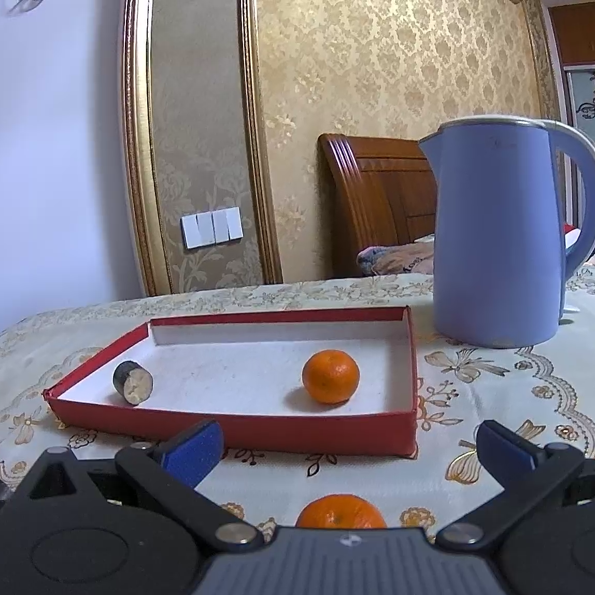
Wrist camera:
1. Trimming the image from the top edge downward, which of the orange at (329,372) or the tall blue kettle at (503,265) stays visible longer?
the orange
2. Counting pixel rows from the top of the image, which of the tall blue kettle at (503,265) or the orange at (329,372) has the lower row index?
the tall blue kettle
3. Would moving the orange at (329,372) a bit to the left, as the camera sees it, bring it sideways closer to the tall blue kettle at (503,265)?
no
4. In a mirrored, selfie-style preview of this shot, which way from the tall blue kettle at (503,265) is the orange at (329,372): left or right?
right
